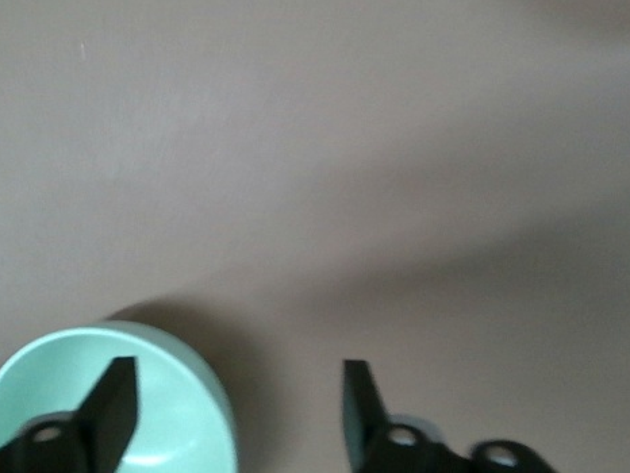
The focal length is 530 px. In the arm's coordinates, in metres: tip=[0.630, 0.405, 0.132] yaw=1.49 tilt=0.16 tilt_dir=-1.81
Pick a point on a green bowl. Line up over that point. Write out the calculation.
Green bowl: at (175, 437)
Spot straight below the gripper: (293, 279)
Gap right in the image ≈ -0.068 m
Gap up in the image ≈ -0.092 m
Image right, in the arm's axes = (cos(yaw), sin(yaw)) = (cos(1.49), sin(1.49)) = (0.081, 0.997)
Image up, in the arm's axes = (-sin(yaw), cos(yaw)) = (-0.997, 0.081)
Move = gap right × image right + gap up × image up = -0.068 × (0.081, 0.997) + (-0.092) × (-0.997, 0.081) = (0.086, -0.075) m
New position = tip + move = (0.630, 0.405) + (0.086, -0.075) = (0.716, 0.330) m
Length of the move = √(0.086² + (-0.075)²) = 0.114 m
Lined up before moving (within 0.02 m)? 0.114 ≥ 0.02, so no
